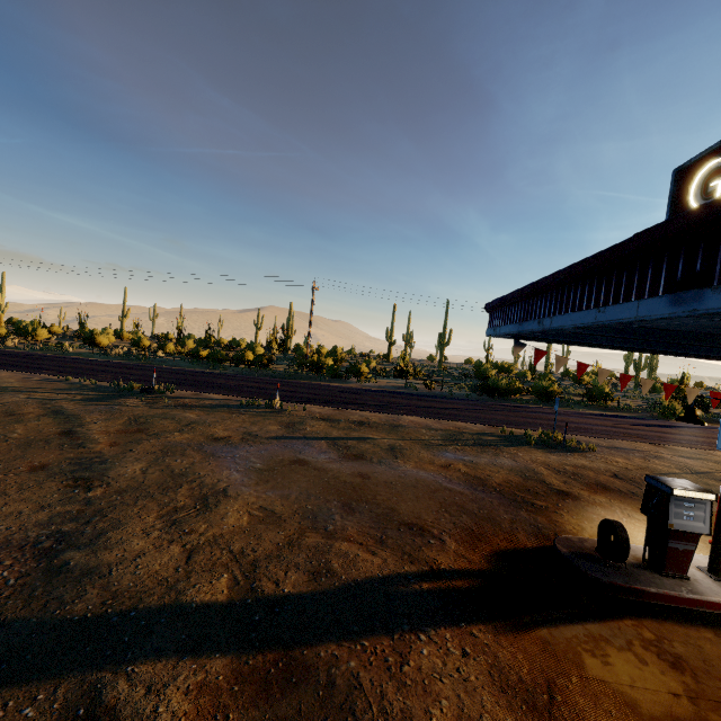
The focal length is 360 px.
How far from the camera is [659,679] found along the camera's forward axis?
4.21m

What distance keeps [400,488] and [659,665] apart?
532cm

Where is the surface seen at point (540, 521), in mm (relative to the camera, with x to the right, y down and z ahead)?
(4007, 3580, 8039)

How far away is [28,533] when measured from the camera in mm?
5762

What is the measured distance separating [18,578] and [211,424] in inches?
326

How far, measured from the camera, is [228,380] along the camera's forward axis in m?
23.5

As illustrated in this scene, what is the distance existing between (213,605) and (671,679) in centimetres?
558

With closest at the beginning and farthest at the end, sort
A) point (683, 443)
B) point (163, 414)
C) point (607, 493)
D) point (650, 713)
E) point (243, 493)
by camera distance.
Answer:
1. point (650, 713)
2. point (243, 493)
3. point (607, 493)
4. point (163, 414)
5. point (683, 443)

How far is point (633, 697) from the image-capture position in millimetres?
3947

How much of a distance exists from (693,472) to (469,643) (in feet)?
43.0

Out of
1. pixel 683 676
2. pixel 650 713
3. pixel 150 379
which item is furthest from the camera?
pixel 150 379

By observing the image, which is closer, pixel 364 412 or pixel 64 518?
pixel 64 518

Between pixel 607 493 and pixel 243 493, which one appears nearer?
pixel 243 493

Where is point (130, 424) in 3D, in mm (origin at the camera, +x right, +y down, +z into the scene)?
(-7824, 2162, 12242)

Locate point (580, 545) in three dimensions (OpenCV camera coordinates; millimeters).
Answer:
(4126, 3472, 6754)

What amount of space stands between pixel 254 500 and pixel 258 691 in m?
4.17

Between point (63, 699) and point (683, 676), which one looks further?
point (683, 676)

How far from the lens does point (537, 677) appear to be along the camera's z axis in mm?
4113

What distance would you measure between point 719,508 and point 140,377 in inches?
945

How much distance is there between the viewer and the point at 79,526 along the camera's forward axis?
608cm

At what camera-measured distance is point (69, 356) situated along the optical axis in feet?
93.9

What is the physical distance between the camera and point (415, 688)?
3.77 m

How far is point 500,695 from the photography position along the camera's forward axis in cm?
383
